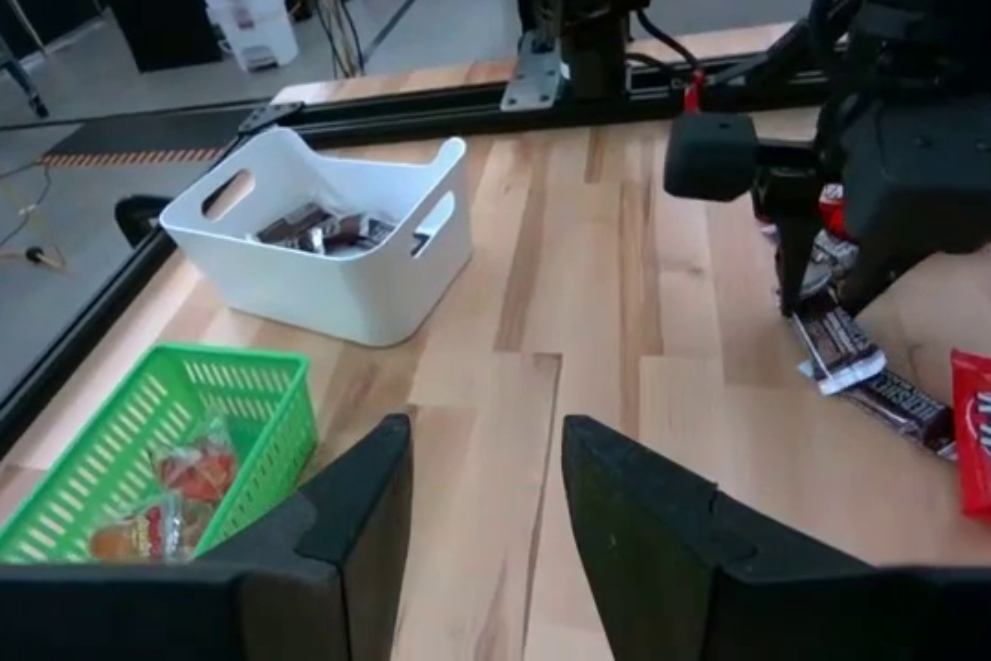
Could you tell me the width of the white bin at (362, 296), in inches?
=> 8.2 inches.
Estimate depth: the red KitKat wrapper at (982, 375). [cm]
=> 26.6 centimetres.
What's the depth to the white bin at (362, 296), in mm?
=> 353 millimetres.
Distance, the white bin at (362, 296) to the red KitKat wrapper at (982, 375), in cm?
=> 30.6 centimetres.
